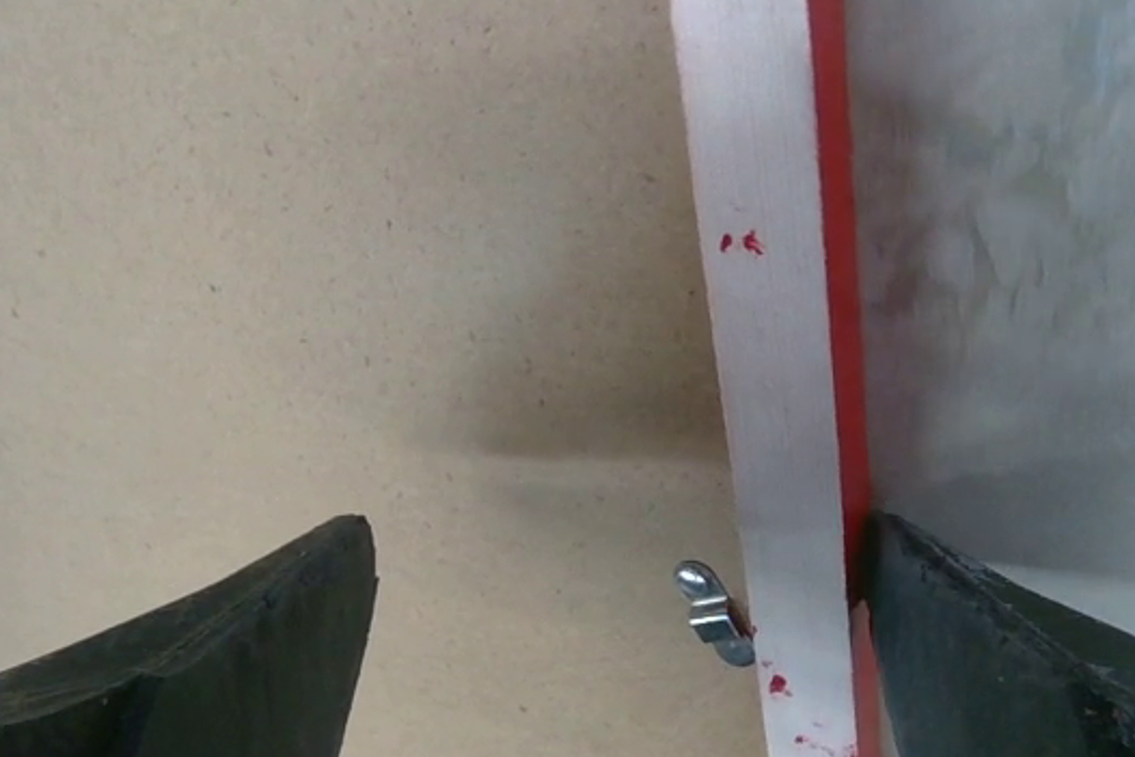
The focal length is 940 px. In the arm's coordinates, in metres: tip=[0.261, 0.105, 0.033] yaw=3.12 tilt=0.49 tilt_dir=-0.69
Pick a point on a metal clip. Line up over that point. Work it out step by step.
Metal clip: pixel (719, 622)
Spot straight below the gripper: (652, 482)
Gap right in the picture: about 0.013 m
Gap up in the picture: about -0.029 m
Picture right, in the arm's axes = (cos(yaw), sin(yaw)) = (cos(3.12), sin(3.12)) = (-1.000, 0.022)
Picture up, in the arm's axes = (-sin(yaw), cos(yaw)) = (-0.022, -1.000)
Move = gap right * picture right + gap up * picture up = 0.013 * (-1.000, 0.022) + (-0.029) * (-0.022, -1.000) = (-0.012, 0.029) m
Target = tip + move = (0.261, 0.105) + (-0.012, 0.029) = (0.249, 0.134) m
Distance to move = sqrt((-0.012)^2 + 0.029^2) = 0.031 m
Lined up to begin with (within 0.02 m)? 0.031 >= 0.02, so no
